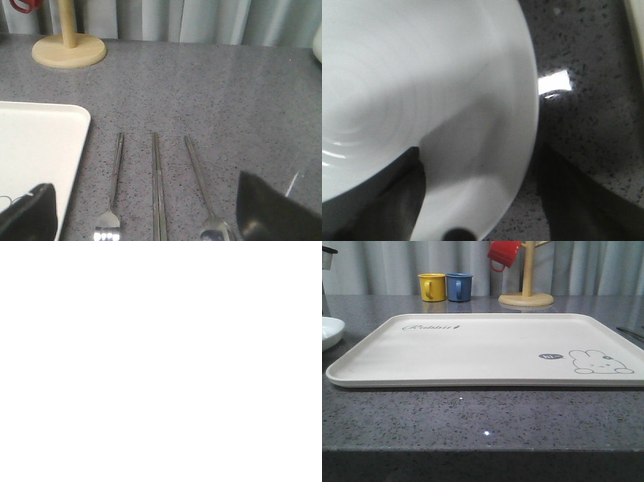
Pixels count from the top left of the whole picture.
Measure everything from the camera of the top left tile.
Operator: Does the fork at (109, 211) appear on the right-hand side relative to the gripper? Return JSON.
Robot: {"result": false}
Operator: If the gripper moves 400 mm in the direction it points, is it still short of the fork at (109, 211), or not? Return JSON.
Robot: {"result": false}
Operator: Is the tray at (11, 147) to the gripper's left or to its right? Return JSON.
Robot: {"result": "left"}
Operator: How deep is the tray at (11, 147) relative to the fingertips, in the gripper's pointing direction in millimeters? Roughly is fine. Return JSON.
Robot: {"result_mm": 241}
Operator: Which vertical adjustment, up or down in the camera picture, aims the jaws straight at the fork at (109, 211)? Return JSON.
Robot: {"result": "down"}
